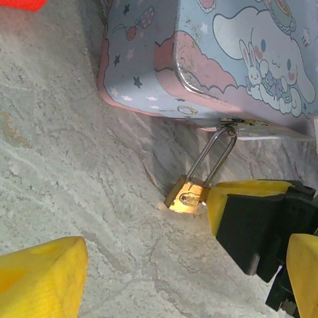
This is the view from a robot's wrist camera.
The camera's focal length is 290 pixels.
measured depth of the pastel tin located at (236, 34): 157 mm
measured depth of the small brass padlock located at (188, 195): 207 mm
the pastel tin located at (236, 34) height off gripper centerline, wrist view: Up 58 mm
